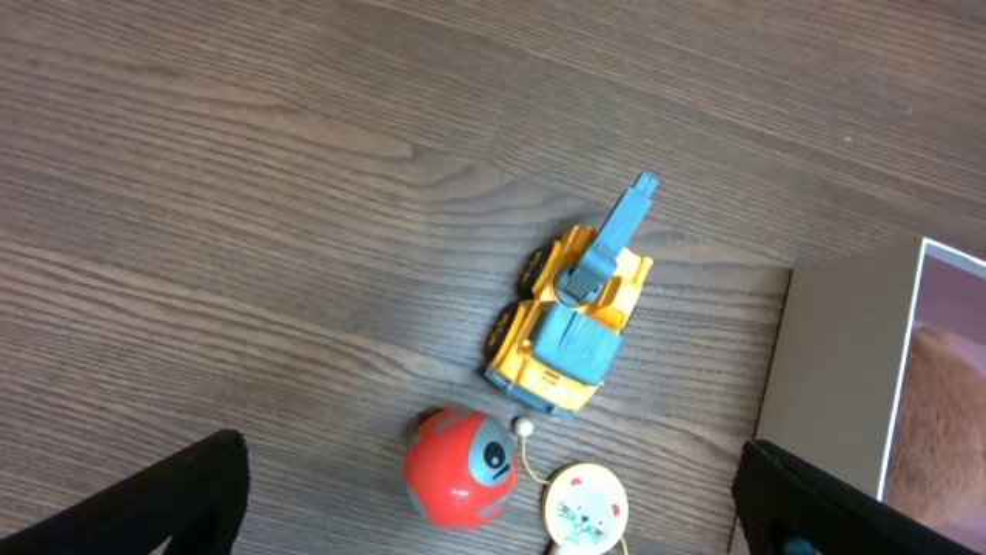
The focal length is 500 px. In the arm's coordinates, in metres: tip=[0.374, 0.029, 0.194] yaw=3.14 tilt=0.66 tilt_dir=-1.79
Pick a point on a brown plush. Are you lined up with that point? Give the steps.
Brown plush: at (935, 480)
Where the gripper would land, going straight down: (436, 399)
Error right in the picture: about 0.250 m
Error up in the picture: about -0.038 m
Picture right, in the arm's axes = (cos(yaw), sin(yaw)) = (cos(3.14), sin(3.14)) = (-1.000, 0.002)
Picture up, in the arm's axes = (-sin(yaw), cos(yaw)) = (-0.002, -1.000)
Move = error right * picture right + error up * picture up = 0.250 * (-1.000, 0.002) + (-0.038) * (-0.002, -1.000) = (-0.250, 0.038) m
New position = tip + move = (0.374, 0.029) + (-0.250, 0.038) = (0.124, 0.067) m
Distance to move = sqrt((-0.250)^2 + 0.038^2) = 0.253 m
Lined up (within 0.02 m)? 0.253 >= 0.02, so no
